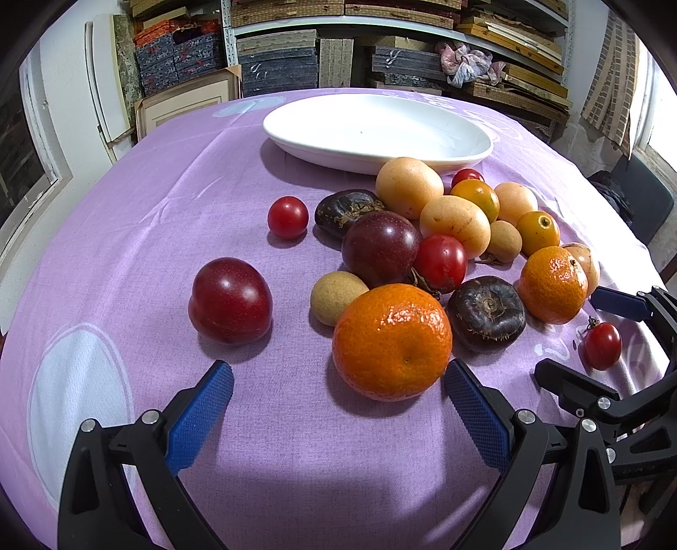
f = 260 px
* **the orange seen at x=392, y=341 real width (centimetres):** 4
* **the orange seen at x=392, y=341 distance to camera (centimetres):** 8
* **more distant: the purple cloth seen at x=148, y=203 or the plum seen at x=231, y=301:** purple cloth
